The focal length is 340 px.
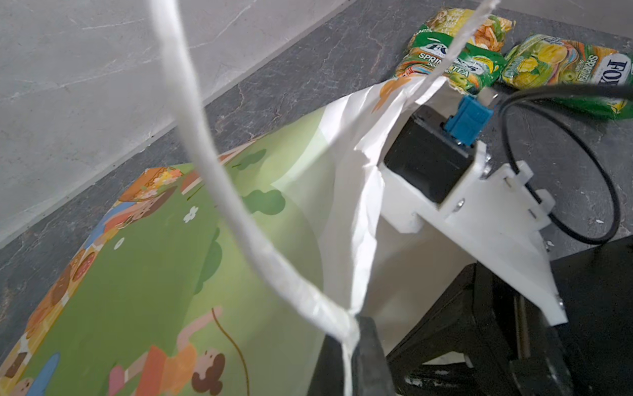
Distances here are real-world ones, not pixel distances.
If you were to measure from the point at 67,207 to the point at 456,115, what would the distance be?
46.3 cm

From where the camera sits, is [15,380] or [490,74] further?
[490,74]

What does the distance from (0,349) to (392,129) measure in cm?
40.0

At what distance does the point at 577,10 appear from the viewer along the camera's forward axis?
1.746 feet

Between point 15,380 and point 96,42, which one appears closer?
point 15,380

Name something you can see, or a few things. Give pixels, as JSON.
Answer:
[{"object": "cord handle", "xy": [181, 73]}]

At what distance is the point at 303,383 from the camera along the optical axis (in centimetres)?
11.4

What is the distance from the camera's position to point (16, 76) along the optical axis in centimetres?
37.9

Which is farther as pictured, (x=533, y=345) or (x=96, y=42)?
(x=96, y=42)

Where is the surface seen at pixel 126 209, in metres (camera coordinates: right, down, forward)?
(-0.104, 0.004, 0.205)

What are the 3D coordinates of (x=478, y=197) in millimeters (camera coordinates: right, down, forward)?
(70, 0, 141)

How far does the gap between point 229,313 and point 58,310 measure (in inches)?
3.98

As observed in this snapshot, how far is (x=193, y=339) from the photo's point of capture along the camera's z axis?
13.3cm

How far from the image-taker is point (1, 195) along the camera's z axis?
16.65 inches

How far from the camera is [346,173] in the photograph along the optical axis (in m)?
0.133

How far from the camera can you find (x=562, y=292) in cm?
13.4

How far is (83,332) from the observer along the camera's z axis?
0.162 metres

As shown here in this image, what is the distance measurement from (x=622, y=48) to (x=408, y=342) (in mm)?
591
